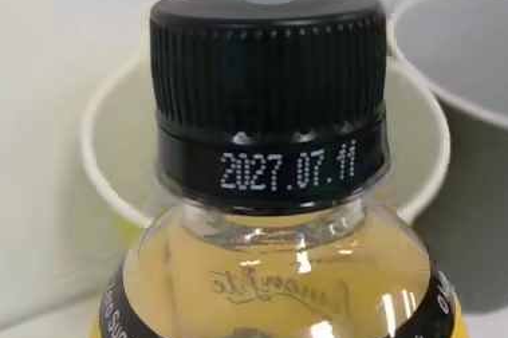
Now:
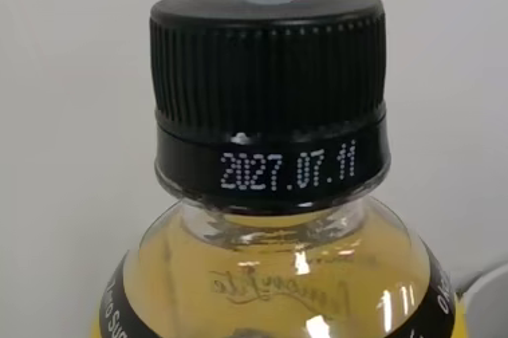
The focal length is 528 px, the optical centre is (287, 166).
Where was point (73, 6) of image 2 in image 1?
out of view
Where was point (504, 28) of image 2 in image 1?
out of view
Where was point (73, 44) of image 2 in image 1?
out of view
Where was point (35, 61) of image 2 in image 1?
out of view
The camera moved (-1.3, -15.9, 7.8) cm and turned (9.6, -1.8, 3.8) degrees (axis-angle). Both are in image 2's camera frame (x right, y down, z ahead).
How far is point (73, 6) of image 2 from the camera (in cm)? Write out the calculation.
In image 1: out of view, so can't triangulate
Depth ~ 23.4 cm
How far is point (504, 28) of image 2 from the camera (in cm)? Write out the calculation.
In image 1: out of view, so can't triangulate
Depth ~ 32.2 cm
